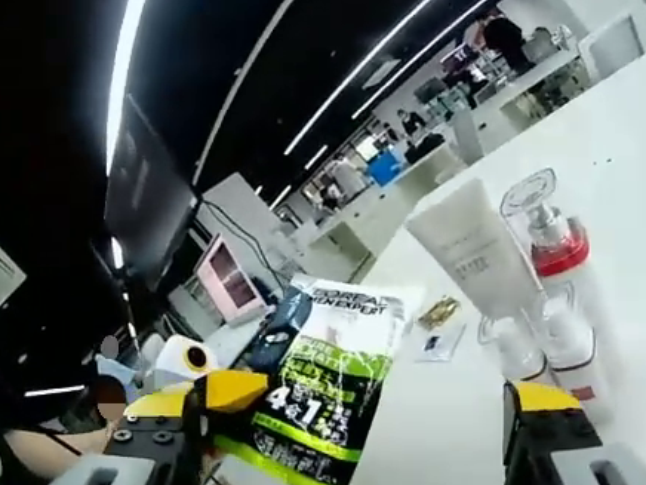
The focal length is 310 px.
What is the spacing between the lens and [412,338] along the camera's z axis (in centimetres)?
44.3

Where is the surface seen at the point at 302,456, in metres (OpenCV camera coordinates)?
(-0.013, 0.115, 0.141)

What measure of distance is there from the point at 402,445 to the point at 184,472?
0.284 m

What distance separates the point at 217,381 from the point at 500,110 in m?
2.458

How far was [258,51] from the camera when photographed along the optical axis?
2.675m

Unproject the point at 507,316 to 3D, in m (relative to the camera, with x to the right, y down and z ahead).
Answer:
(0.103, 0.042, 0.151)

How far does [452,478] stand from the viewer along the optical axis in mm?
191

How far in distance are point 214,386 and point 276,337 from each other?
0.057 metres

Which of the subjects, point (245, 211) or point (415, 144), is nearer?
point (415, 144)

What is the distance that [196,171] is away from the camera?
13.218 feet

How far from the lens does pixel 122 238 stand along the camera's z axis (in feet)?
3.202

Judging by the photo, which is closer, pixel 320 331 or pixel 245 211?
pixel 320 331

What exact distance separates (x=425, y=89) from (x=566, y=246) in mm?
5535

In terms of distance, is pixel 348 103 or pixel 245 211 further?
pixel 348 103

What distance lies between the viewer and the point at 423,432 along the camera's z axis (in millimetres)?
268

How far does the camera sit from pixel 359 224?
3.173m

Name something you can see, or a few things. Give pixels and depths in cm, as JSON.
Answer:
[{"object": "red collar", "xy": [550, 241], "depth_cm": 14.3}, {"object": "green-and-black sachet", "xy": [322, 386], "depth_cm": 17.0}, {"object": "white tube", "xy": [468, 243], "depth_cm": 18.0}]

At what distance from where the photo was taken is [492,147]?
1900mm
